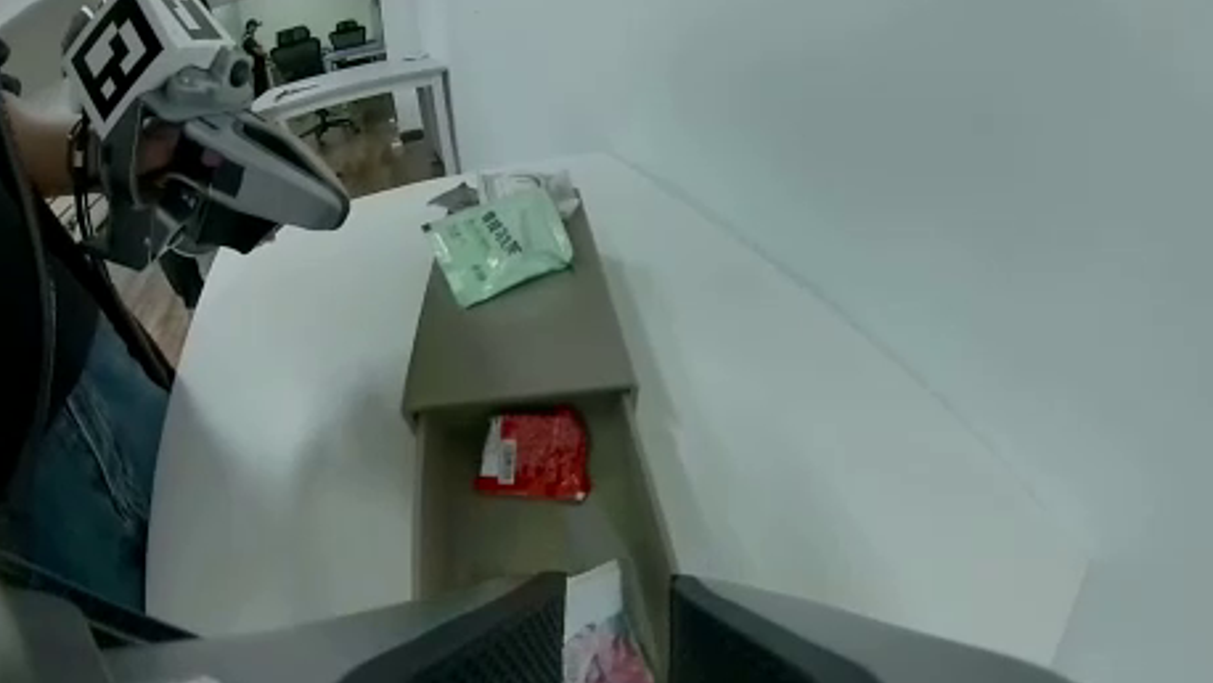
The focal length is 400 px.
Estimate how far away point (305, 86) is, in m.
1.481
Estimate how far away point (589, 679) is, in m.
0.150
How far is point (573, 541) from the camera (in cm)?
20.0
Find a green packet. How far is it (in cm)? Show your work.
Pixel: (493, 244)
Edge pixels: (439, 268), (563, 220)
Apparent size = √((563 − 439)² + (268 − 220)²) = 133 px
Physical size ≈ 9.0 cm
Depth = focal length × physical size / apparent size = 400 × 9.0 / 133 = 27.1 cm
